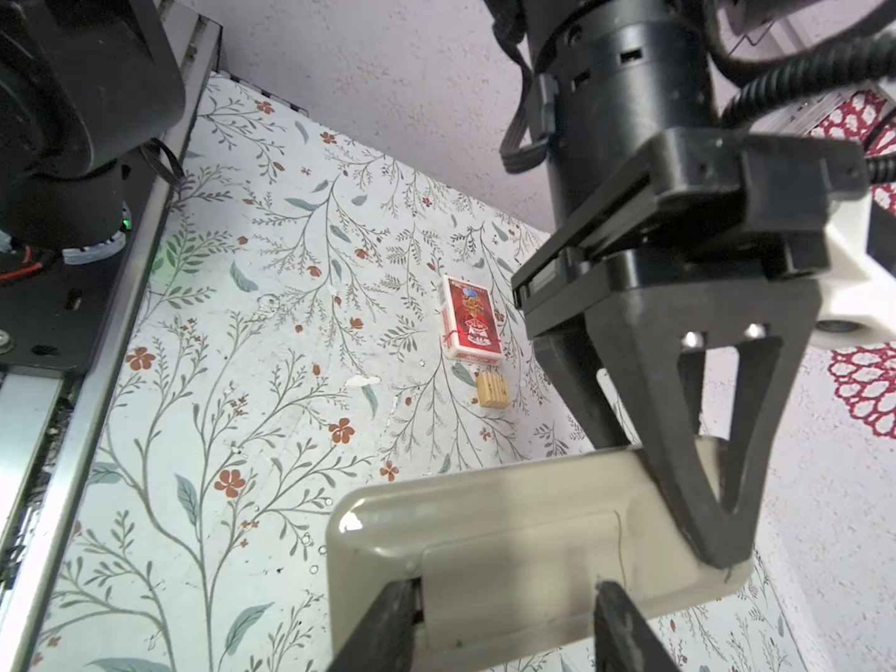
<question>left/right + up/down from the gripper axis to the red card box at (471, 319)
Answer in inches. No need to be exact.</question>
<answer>Left 1 in, down 3 in.</answer>
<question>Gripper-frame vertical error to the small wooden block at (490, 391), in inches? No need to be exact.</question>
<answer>Down 5 in.</answer>
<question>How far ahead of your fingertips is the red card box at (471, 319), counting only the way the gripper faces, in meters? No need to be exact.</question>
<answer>About 0.35 m.</answer>
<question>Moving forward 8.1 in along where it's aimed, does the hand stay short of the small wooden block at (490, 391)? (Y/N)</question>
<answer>Y.</answer>
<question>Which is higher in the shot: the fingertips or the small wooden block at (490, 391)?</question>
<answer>The small wooden block at (490, 391).</answer>
